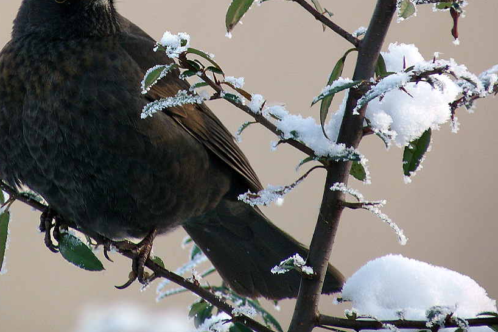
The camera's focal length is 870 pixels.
Operator: Tell me the width of the blackbird in the real world. Give it in meters. Round it. Tell me briefly.
Robot: 0.10 m
Operator: From this vantage point, how far off is the blackbird? Give it in meters. Round it. Tell me briefly.
Robot: Around 0.47 m.
